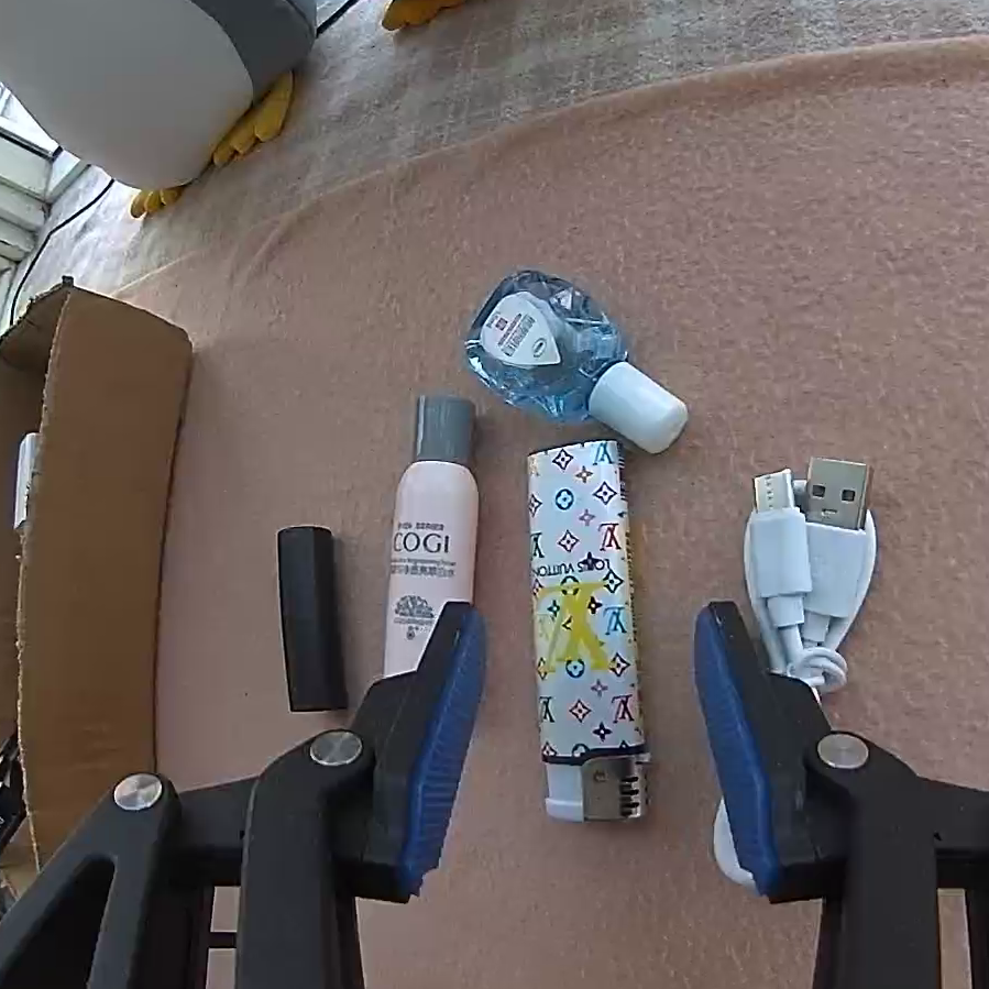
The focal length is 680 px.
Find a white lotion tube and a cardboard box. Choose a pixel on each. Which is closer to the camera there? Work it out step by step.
White lotion tube: pixel (433, 498), depth: about 15.3 cm
Cardboard box: pixel (55, 607), depth: about 18.0 cm
Depths: 15.3 < 18.0
Closer: white lotion tube
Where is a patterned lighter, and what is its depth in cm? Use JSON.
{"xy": [581, 558], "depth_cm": 13.9}
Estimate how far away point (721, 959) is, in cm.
11.3
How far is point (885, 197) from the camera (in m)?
0.134
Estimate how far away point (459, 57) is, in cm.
21.7
